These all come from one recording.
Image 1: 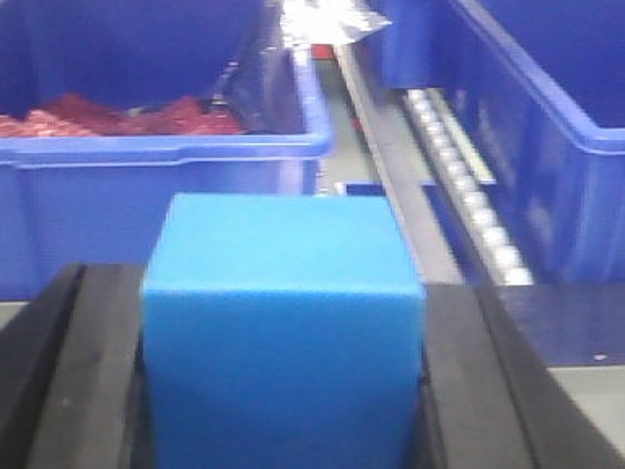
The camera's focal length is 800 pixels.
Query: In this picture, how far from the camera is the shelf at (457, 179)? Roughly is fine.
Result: roughly 92 cm
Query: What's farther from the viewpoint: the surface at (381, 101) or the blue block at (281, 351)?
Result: the surface at (381, 101)
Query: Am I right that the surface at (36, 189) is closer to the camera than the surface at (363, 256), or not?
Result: no
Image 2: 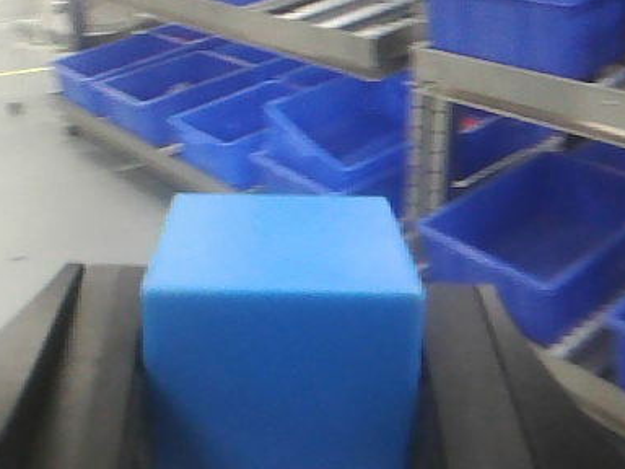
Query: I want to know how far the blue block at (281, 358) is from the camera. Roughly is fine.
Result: roughly 10 cm
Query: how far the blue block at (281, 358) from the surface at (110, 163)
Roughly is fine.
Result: roughly 339 cm
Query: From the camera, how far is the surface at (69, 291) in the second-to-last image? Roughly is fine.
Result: roughly 11 cm
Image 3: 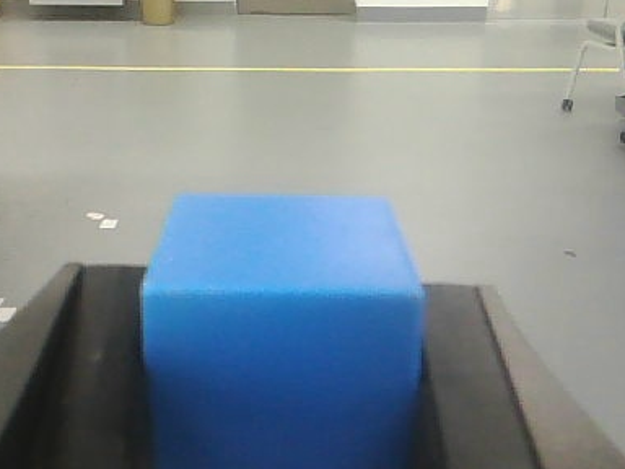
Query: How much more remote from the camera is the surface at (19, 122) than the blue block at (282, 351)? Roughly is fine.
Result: roughly 327 cm
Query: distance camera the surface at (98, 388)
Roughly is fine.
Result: roughly 9 cm
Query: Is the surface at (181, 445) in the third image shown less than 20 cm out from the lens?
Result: yes
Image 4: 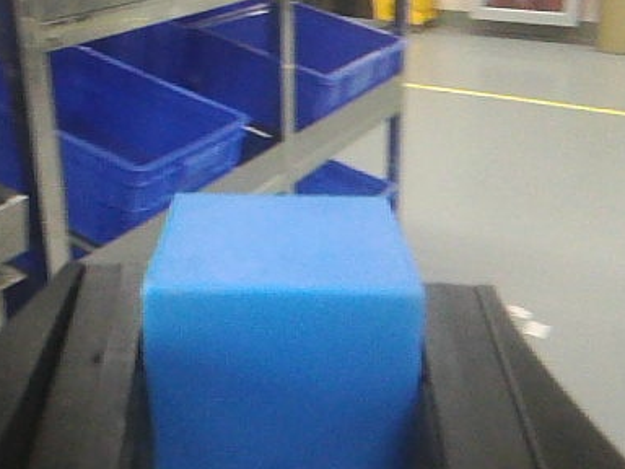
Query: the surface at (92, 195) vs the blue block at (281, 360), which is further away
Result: the surface at (92, 195)
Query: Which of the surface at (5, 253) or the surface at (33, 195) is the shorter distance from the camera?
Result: the surface at (5, 253)
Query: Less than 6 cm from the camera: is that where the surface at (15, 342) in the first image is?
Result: no
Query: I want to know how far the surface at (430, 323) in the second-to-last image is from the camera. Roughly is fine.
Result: roughly 10 cm
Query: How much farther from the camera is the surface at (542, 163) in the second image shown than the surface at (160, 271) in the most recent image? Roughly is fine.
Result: 198 cm
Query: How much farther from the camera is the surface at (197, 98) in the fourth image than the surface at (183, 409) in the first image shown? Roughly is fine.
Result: 147 cm
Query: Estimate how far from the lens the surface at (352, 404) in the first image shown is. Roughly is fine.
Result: roughly 10 cm
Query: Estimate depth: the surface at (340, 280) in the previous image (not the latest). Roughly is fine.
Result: roughly 9 cm
